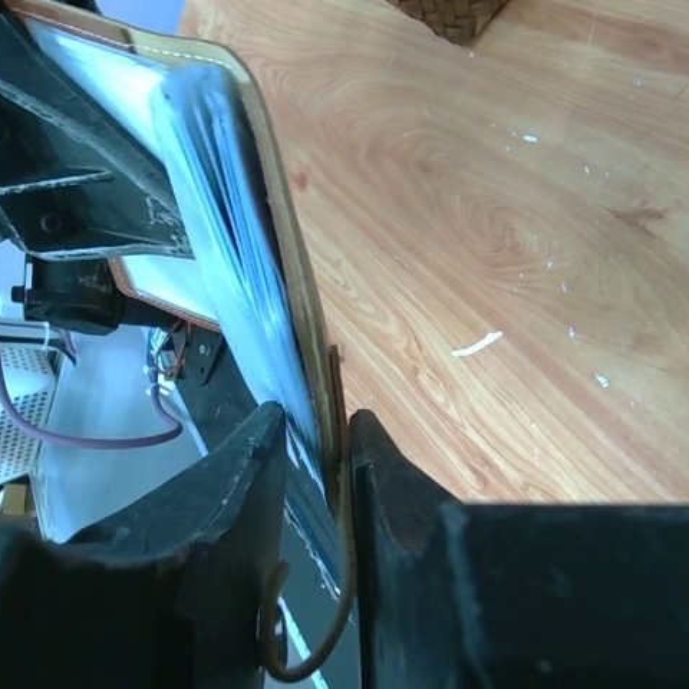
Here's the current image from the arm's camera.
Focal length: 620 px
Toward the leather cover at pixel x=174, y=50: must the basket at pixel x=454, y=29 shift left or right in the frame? left
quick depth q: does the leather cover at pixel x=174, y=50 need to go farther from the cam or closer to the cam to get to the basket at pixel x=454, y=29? farther
